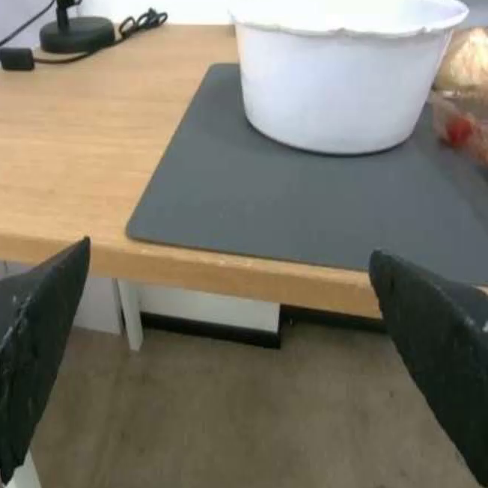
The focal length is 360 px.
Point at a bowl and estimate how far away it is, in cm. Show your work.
Position in the image: (343, 80)
Edge pixels: (240, 72), (436, 72)
Size in pixels = 436 - 240 = 196 px
True size ~ 18.2 cm
Depth = focal length * true size / size in pixels = 360 * 18.2 / 196 = 33.4 cm
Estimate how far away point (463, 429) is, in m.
0.084
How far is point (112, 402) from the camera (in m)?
1.136
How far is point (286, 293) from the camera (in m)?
0.265
